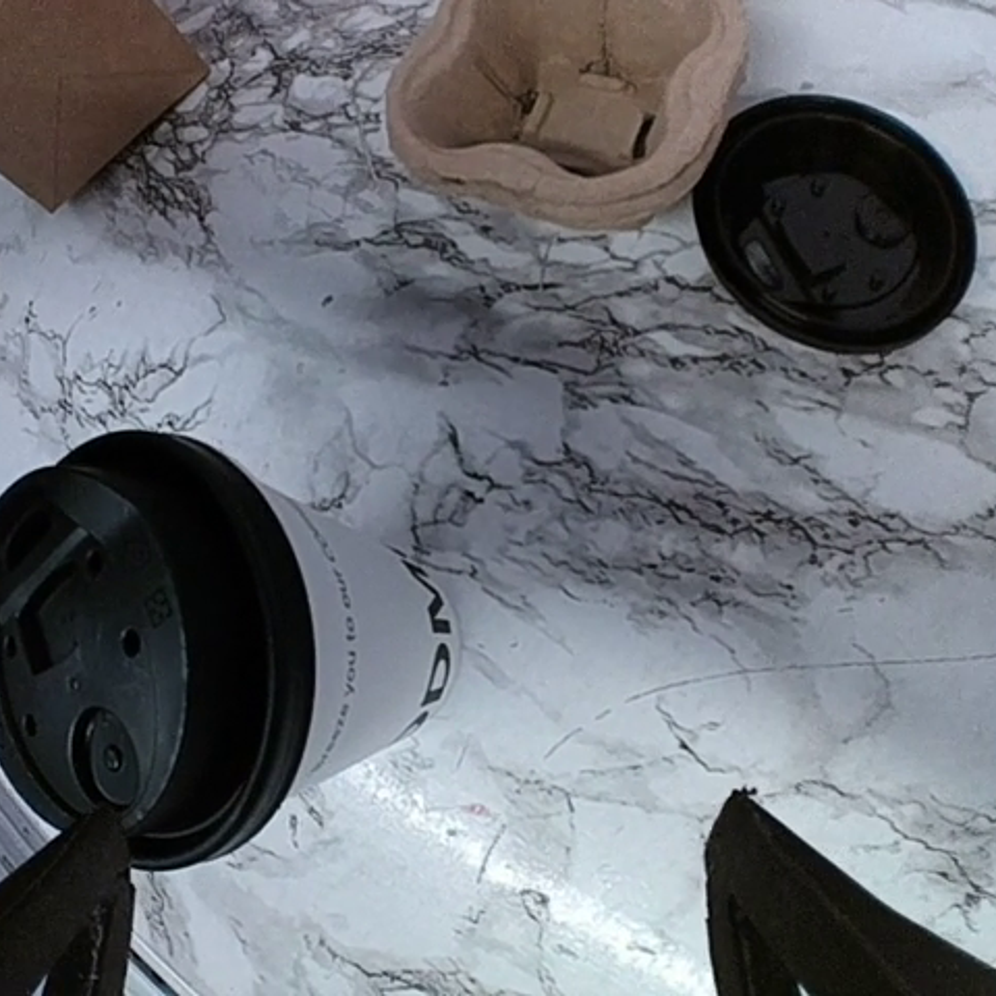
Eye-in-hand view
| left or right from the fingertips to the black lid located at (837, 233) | right |
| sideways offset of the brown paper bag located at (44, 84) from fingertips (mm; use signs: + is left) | 182 |
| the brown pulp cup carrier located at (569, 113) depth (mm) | 224 |
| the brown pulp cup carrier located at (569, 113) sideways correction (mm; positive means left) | -55 |
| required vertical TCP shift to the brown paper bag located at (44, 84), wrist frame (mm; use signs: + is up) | 146 |
